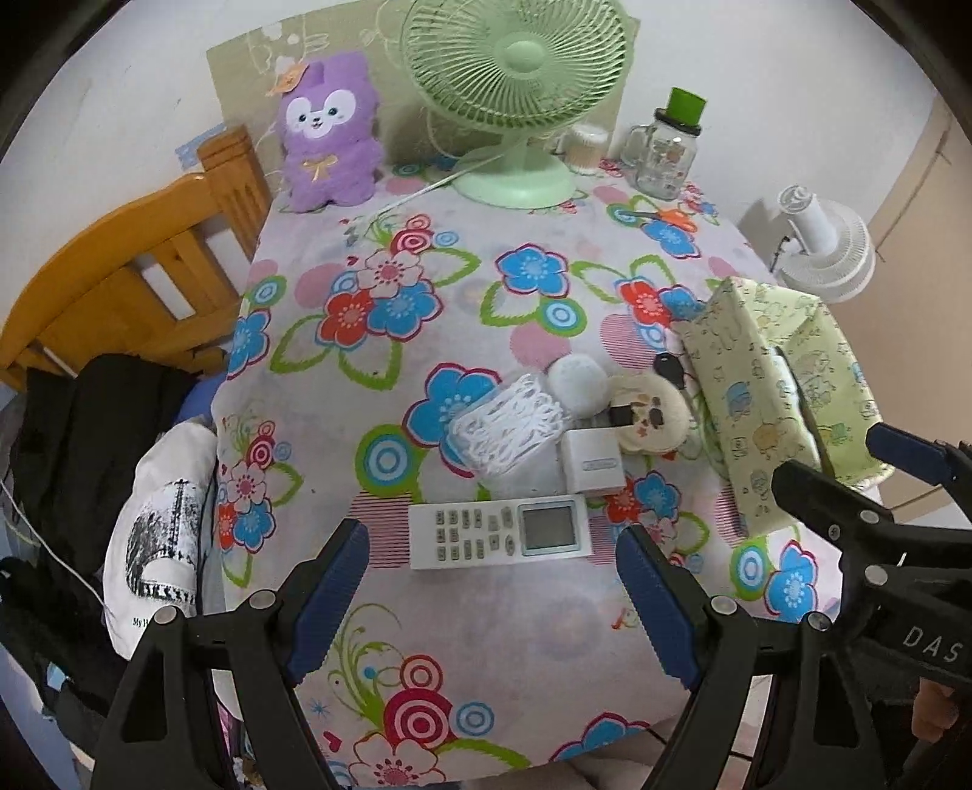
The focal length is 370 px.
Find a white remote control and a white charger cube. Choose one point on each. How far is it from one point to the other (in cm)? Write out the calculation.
White remote control: at (500, 532), depth ≈ 23.7 cm
White charger cube: at (593, 465), depth ≈ 25.4 cm
Gap in the image plane ≈ 7.8 cm
Depth gap = 25.4 - 23.7 = 1.7 cm
Total distance = √(gap in the image plane² + depth gap²) = √(7.8² + 1.7²) = 8.0 cm
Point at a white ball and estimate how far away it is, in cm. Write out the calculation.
Location: (578, 377)
Edges: (558, 359), (601, 410)
Size in the image = √((601 - 558)² + (410 - 359)²) = 67 px
Real size ≈ 5.3 cm
Depth = focal length · real size / size in the image = 370 · 5.3 / 67 = 29.3 cm
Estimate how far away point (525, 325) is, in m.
0.330
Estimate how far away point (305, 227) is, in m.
0.388
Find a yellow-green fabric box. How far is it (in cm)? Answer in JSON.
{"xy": [784, 389], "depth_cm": 20.2}
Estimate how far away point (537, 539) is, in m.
0.236
